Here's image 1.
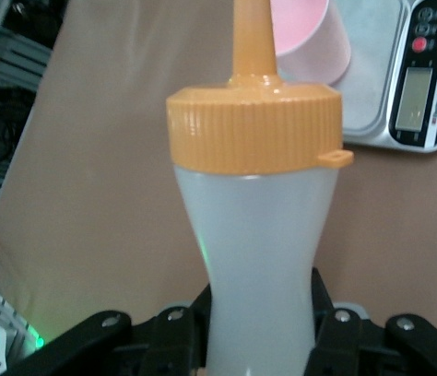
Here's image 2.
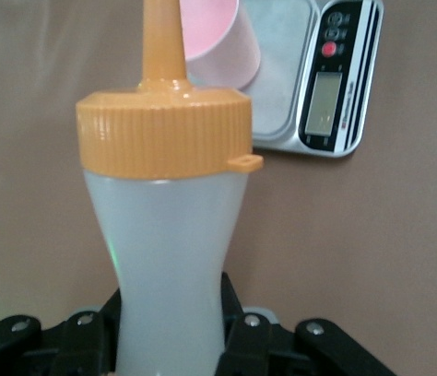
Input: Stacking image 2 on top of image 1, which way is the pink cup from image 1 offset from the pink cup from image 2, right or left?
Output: right
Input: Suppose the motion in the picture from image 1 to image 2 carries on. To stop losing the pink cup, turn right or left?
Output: left
